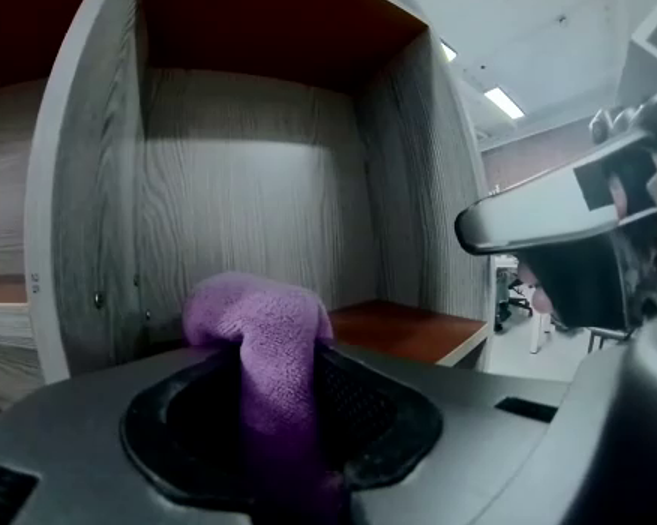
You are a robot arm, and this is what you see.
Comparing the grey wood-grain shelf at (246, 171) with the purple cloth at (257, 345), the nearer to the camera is the purple cloth.
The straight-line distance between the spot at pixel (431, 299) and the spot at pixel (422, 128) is 16 cm.
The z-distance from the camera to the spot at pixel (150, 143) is 14 cm.
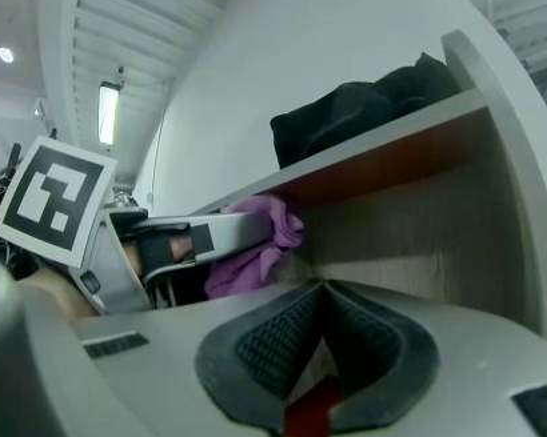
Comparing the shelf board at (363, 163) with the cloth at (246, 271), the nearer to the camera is the shelf board.
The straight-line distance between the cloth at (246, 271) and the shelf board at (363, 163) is 13 cm.
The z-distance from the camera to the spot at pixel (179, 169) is 98 cm.
